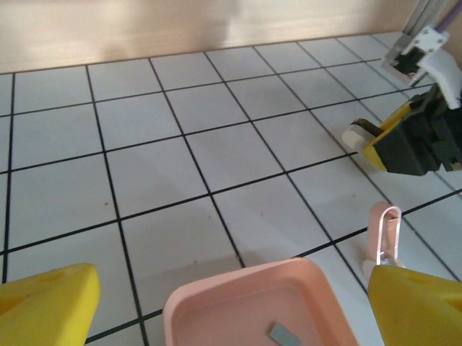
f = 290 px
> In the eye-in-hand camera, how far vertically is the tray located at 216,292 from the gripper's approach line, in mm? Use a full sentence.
In the gripper's frame, the tray located at 216,292 sits relative to its pointing line, up or down, at 122 mm down.
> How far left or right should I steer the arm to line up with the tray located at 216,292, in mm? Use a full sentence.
The lateral offset of the tray located at 216,292 from the gripper fingertips is 13 mm left.
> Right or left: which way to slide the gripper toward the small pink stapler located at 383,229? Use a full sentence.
Relative to the end effector, the small pink stapler located at 383,229 falls on the right.
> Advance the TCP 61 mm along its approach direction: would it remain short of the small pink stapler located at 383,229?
Yes.
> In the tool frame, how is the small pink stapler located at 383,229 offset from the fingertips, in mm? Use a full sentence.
The hand-frame displacement from the fingertips to the small pink stapler located at 383,229 is 138 mm right, 87 mm down and 141 mm forward.
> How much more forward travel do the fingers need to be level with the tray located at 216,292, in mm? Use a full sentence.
Counting only the direction the gripper points, the tray located at 216,292 is ahead of the jaw tips by 100 mm.
